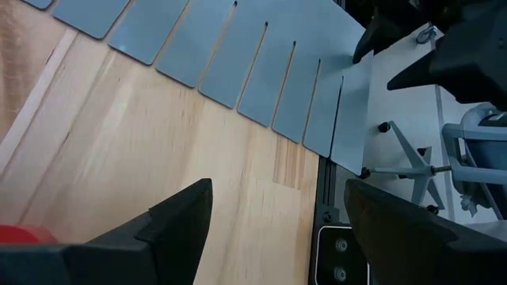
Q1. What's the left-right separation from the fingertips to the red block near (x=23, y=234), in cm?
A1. left: 11.5 cm

